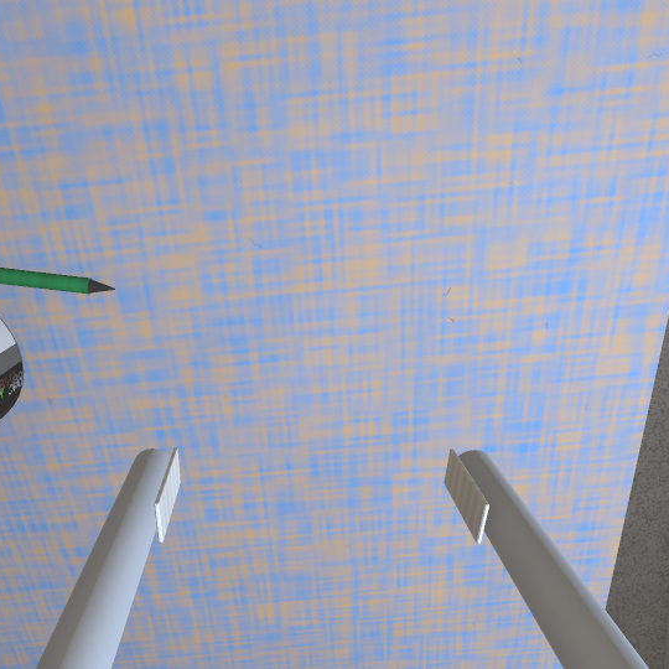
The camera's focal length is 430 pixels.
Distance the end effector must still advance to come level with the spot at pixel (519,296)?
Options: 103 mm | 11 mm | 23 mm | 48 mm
103 mm
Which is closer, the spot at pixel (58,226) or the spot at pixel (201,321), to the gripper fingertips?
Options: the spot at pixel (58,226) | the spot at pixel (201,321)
the spot at pixel (201,321)
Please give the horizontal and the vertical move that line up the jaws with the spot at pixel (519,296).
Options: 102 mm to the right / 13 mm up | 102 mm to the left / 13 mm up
102 mm to the right / 13 mm up
